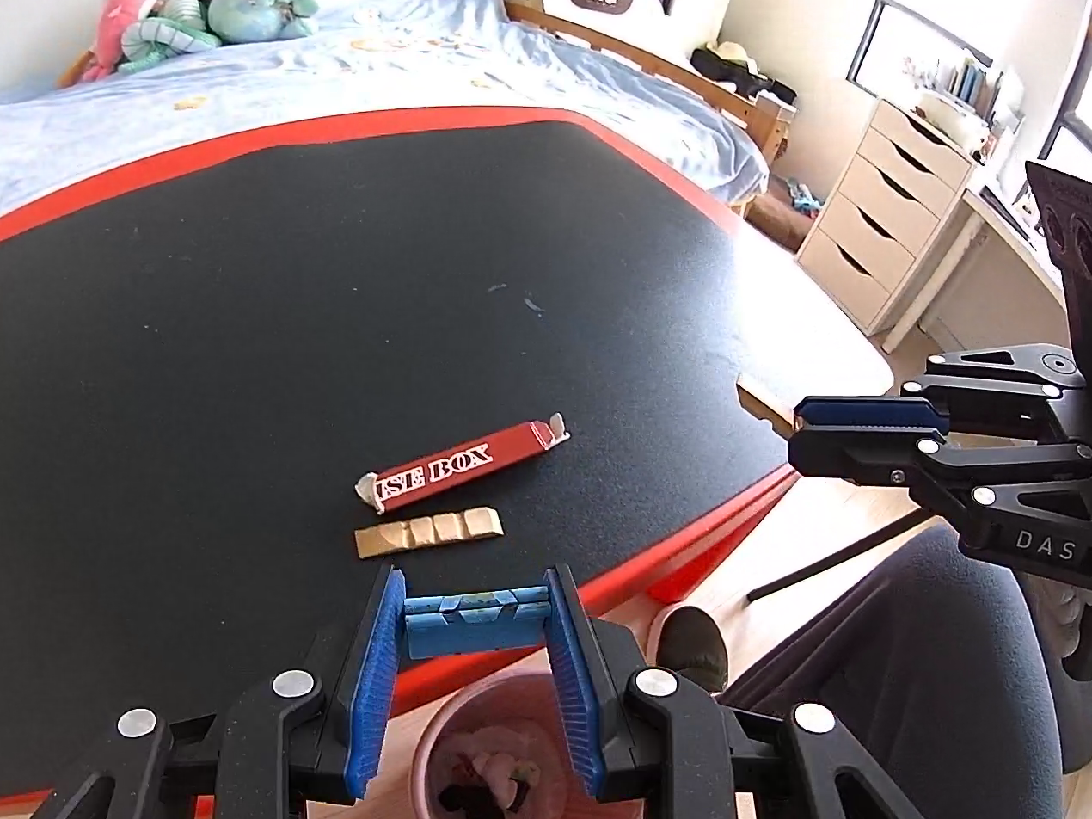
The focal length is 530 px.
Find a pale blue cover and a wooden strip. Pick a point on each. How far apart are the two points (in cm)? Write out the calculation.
Pale blue cover: at (374, 40), depth: about 95.7 cm
Wooden strip: at (436, 530), depth: about 21.1 cm
Offset in the image plane: about 103.5 cm
Depth offset = 95.7 - 21.1 = 74.6 cm
Total distance = sqrt(offset in the image plane^2 + depth offset^2) = sqrt(103.5^2 + 74.6^2) = 127.6 cm
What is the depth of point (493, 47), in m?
1.03
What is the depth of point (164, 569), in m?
0.19
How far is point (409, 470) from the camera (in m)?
0.21
